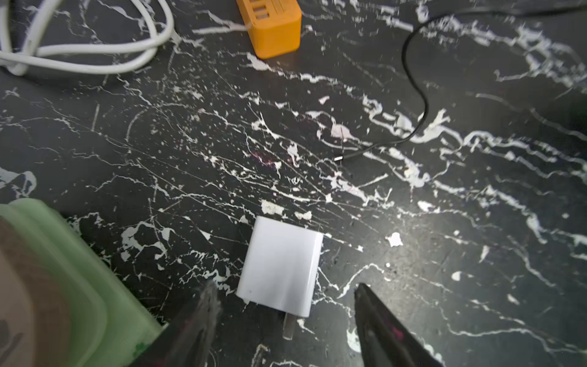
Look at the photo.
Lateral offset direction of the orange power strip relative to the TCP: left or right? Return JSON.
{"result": "left"}
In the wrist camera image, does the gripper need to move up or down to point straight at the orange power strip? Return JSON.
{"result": "up"}
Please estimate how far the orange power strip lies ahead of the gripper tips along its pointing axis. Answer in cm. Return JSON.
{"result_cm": 17.1}
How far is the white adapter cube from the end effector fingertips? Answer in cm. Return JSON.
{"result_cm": 4.2}
